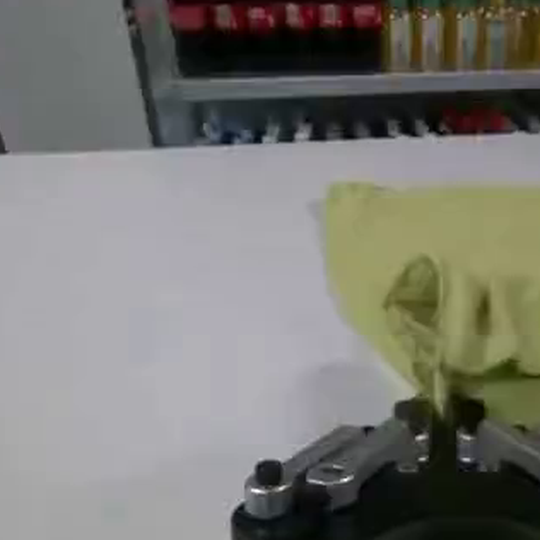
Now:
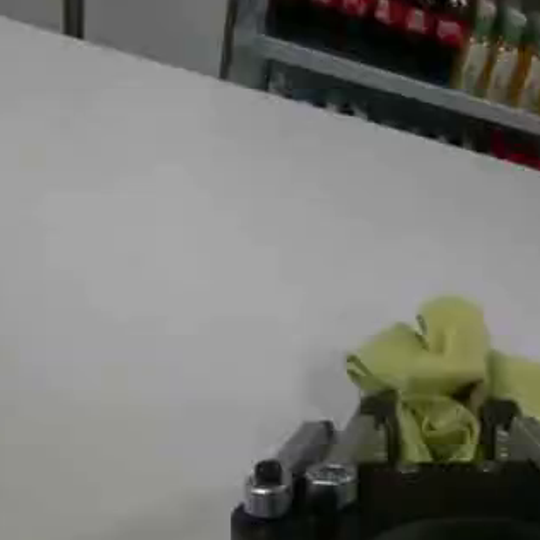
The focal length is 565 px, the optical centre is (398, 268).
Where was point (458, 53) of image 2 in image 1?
[382, 35]
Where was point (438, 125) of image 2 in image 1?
[383, 112]
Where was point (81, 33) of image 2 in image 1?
[0, 134]
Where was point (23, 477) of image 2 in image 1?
out of view
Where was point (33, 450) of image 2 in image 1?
out of view
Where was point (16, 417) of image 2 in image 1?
out of view
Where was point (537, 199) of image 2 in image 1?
[519, 170]
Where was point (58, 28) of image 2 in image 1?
out of view
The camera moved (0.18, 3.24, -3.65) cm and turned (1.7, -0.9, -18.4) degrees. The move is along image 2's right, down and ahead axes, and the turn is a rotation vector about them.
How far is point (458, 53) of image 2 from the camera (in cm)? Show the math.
Match in image 1: (382, 35)
Lens distortion: small
With the camera's turn undone = (382, 35) rotated by (-1.7, 0.9, 18.4) degrees = (462, 62)
Parallax in y = 62 − 53 = 9 px, too small to triangulate
Depth ≈ 124.8 cm
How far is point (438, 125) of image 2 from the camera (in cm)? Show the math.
Match in image 1: (383, 112)
Lens distortion: small
With the camera's turn undone = (383, 112) rotated by (-1.7, 0.9, 18.4) degrees = (439, 134)
Parallax in y = 134 − 125 = 9 px, too small to triangulate
Depth ≈ 142.1 cm
